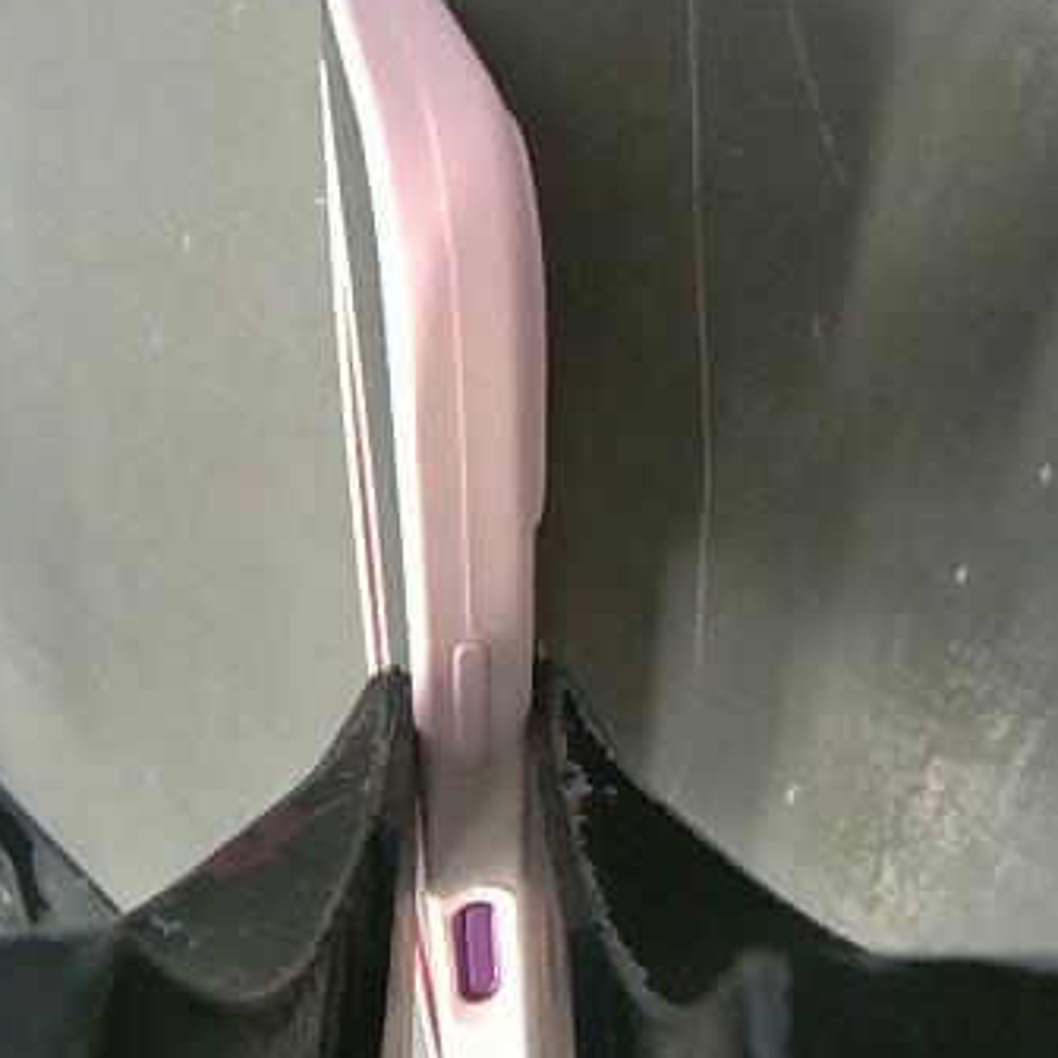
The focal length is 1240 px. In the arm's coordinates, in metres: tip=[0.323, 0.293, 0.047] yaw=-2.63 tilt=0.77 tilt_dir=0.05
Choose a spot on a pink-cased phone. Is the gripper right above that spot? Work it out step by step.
Pink-cased phone: at (429, 168)
Going straight down, the gripper lands at: (646, 575)
Error right in the image ≈ 0.003 m
Error up in the image ≈ 0.065 m
Image right, in the arm's axes = (cos(yaw), sin(yaw)) = (cos(-2.63), sin(-2.63)) = (-0.872, -0.490)
Image up, in the arm's axes = (-sin(yaw), cos(yaw)) = (0.490, -0.872)
Move = error right * image right + error up * image up = 0.003 * (-0.872, -0.490) + 0.065 * (0.490, -0.872) = (0.029, -0.058) m
Target = tip + move = (0.323, 0.293) + (0.029, -0.058) = (0.352, 0.235) m
Length of the move = sqrt(0.029^2 + (-0.058)^2) = 0.065 m
Lined up (within 0.02 m)? 0.065 >= 0.02, so no
